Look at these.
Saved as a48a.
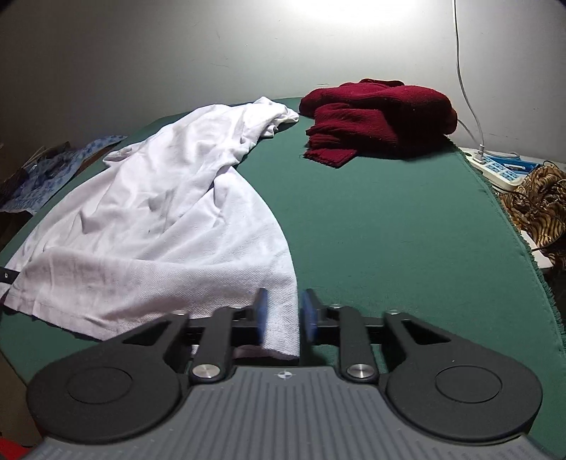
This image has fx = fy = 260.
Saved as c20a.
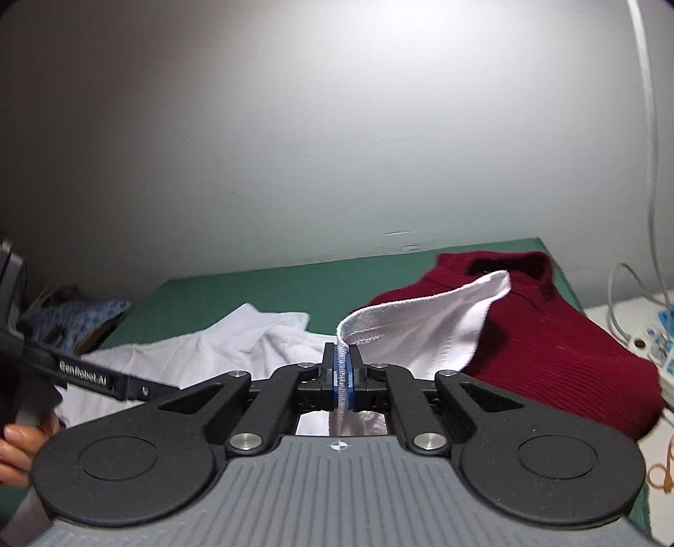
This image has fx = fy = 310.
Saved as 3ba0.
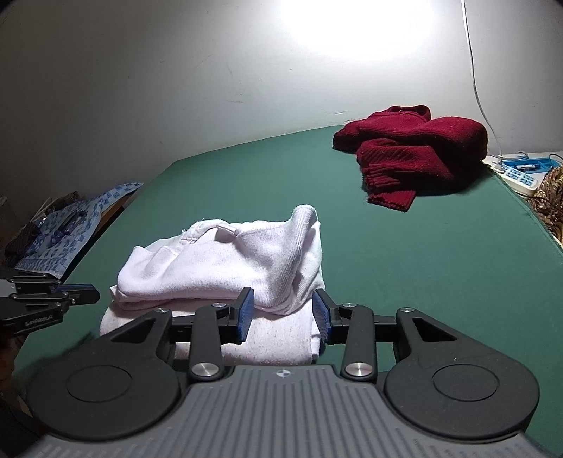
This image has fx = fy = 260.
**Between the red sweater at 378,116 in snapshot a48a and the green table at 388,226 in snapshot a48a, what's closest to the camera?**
the green table

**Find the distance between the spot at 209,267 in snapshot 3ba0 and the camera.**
247mm

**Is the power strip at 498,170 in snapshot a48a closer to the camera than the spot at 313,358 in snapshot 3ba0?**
no

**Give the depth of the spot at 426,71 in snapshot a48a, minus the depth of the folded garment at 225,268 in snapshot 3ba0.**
314mm

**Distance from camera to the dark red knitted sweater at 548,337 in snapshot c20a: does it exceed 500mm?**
no

